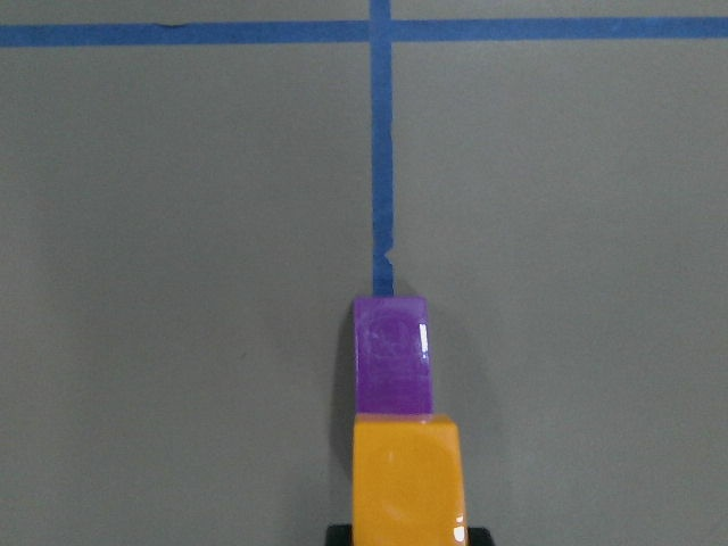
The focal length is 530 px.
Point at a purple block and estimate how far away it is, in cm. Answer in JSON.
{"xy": [393, 355], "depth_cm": 21.3}
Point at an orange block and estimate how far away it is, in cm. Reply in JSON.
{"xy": [410, 478], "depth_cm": 15.0}
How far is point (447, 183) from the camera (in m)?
0.245
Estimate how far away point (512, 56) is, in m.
0.245
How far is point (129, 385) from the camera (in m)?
0.245
